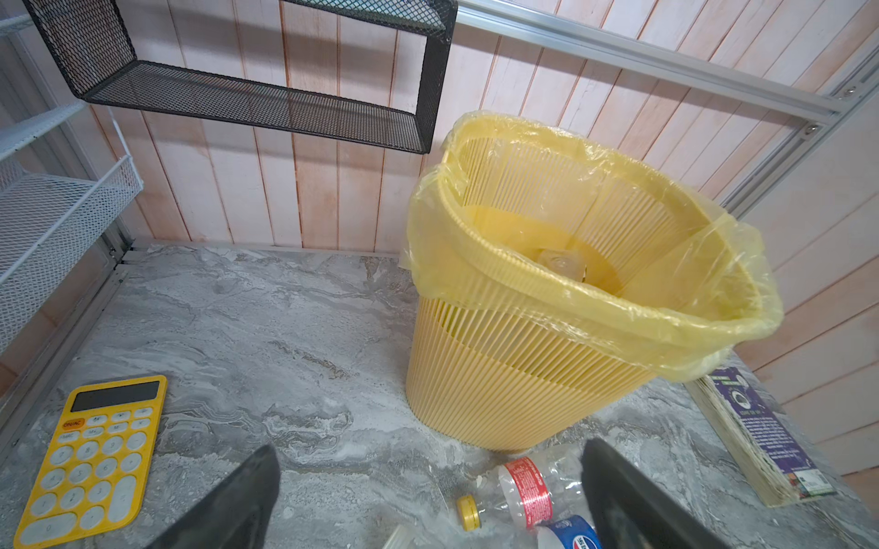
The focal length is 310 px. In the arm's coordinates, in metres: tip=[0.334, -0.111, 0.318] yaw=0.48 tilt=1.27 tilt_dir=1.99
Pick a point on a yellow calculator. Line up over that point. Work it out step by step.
Yellow calculator: pixel (95, 451)
Spot straight below the gripper: below the image
Offset right in the image: about -0.284 m
Offset up in the image: about 0.083 m
Image right, in the arm's axes = (cos(yaw), sin(yaw)) = (cos(0.48), sin(0.48)) = (0.887, 0.462)
Image up, in the arm's axes = (-sin(yaw), cos(yaw)) = (-0.462, 0.887)
Move = offset right * image right + offset up * image up = -0.284 * (0.887, 0.462) + 0.083 * (-0.462, 0.887) = (-0.290, -0.058) m
New position = tip + move = (0.334, -0.111) + (-0.290, -0.058) = (0.044, -0.169) m
Length of the move = sqrt((-0.290)^2 + (-0.058)^2) = 0.296 m
Lined up to begin with (within 0.02 m)? 0.296 >= 0.02, so no
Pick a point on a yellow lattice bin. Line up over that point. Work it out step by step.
Yellow lattice bin: pixel (514, 380)
Spot straight below the gripper: below the image
Offset right in the image: about 0.100 m
Offset up in the image: about 0.101 m
Image right, in the arm's axes = (cos(yaw), sin(yaw)) = (cos(0.48), sin(0.48)) = (0.887, 0.462)
Image up, in the arm's axes = (-sin(yaw), cos(yaw)) = (-0.462, 0.887)
Move = offset right * image right + offset up * image up = 0.100 * (0.887, 0.462) + 0.101 * (-0.462, 0.887) = (0.042, 0.136) m
New position = tip + move = (0.334, -0.111) + (0.042, 0.136) = (0.376, 0.025) m
Length of the move = sqrt(0.042^2 + 0.136^2) = 0.142 m
Lined up to begin with (within 0.02 m)? 0.142 >= 0.02, so no
